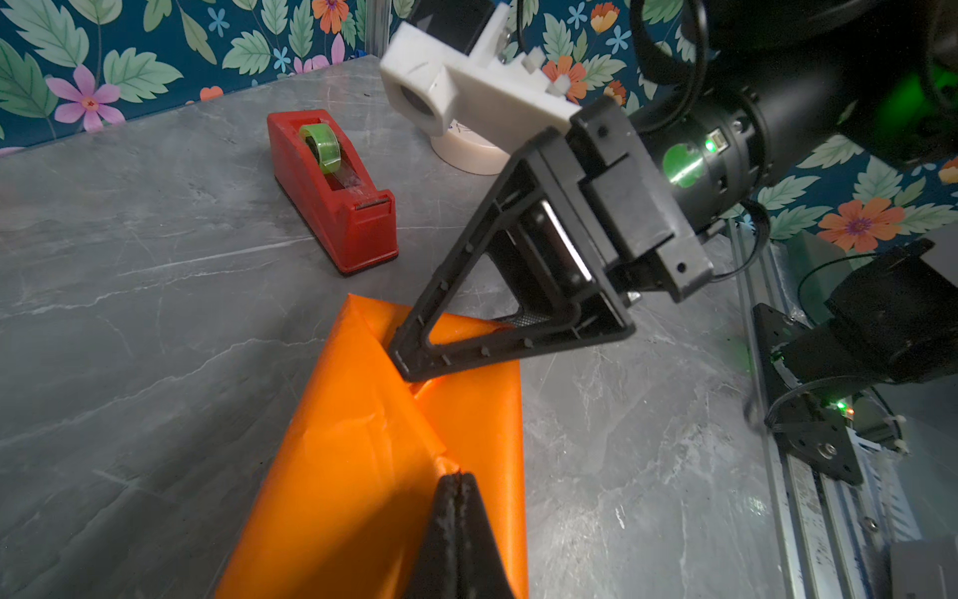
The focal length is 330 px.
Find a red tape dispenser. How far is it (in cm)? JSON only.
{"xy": [347, 210], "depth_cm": 26.6}
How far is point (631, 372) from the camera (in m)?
0.32
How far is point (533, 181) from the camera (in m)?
0.11
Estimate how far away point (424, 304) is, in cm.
12.8
